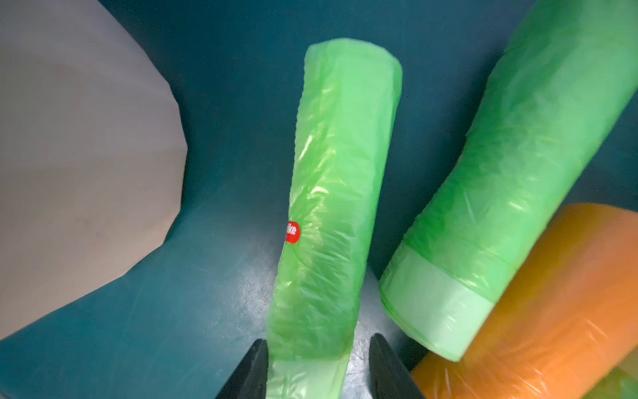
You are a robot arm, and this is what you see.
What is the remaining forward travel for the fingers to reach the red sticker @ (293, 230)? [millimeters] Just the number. 20
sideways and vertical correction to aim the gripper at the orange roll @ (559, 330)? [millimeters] right by 95, up by 12
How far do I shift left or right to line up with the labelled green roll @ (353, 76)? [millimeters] right by 15
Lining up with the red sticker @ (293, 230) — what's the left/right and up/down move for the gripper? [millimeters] left by 9, up by 39
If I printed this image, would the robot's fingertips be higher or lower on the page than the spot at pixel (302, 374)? higher
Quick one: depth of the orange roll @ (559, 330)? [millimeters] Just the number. 86
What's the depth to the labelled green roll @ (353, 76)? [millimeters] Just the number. 86
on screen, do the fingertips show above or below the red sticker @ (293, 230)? below
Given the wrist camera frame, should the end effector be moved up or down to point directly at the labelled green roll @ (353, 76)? up
